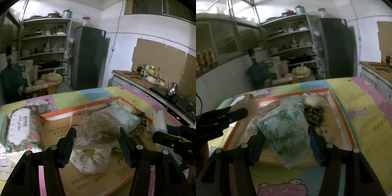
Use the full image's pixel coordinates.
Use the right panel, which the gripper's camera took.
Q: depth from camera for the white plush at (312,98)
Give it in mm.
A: ~220 mm
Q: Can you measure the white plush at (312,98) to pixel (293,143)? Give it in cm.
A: ~14.1 cm
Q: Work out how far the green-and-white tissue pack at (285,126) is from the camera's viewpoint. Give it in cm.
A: ~10.2 cm
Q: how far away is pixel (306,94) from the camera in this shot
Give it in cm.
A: ~25.6 cm
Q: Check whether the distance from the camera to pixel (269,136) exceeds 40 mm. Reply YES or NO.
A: YES
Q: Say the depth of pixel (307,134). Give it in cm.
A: ~10.5 cm
